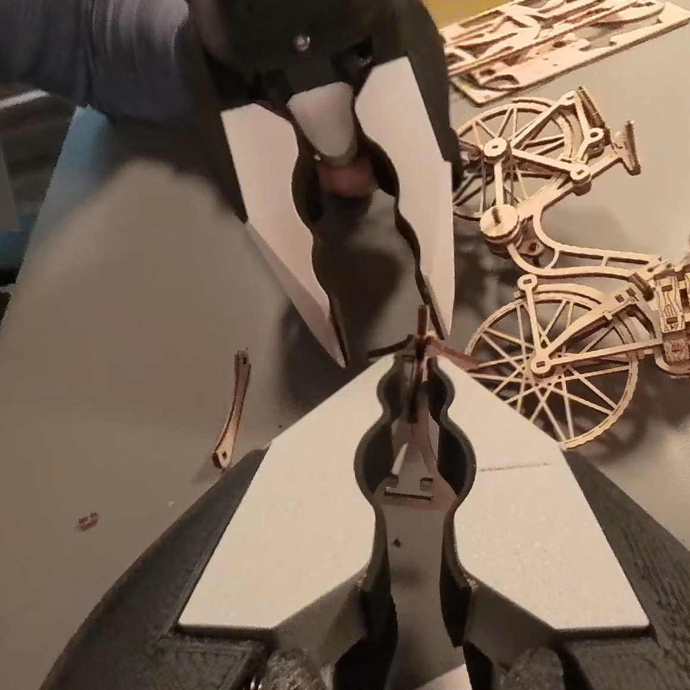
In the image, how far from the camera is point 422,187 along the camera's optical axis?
7.19 inches

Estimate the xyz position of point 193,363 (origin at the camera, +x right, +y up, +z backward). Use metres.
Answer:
(-0.070, -0.011, -0.241)

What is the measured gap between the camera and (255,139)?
0.638 feet

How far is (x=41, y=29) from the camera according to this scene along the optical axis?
1.177ft

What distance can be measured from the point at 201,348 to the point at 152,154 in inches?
8.08

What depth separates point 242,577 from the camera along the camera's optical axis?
70 millimetres

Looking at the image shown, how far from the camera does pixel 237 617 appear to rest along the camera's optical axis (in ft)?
0.211

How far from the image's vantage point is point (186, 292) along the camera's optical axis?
277mm

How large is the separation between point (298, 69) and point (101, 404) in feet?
0.550

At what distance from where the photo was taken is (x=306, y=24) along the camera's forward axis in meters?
0.190

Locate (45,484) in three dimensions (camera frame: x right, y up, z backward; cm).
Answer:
(-12.5, -6.2, -21.9)

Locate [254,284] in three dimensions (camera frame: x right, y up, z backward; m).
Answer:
(-0.045, 0.029, -0.267)

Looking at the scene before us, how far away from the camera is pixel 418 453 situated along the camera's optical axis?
173 millimetres

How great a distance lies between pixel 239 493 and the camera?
0.285 ft

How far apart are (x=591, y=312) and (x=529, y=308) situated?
23 mm
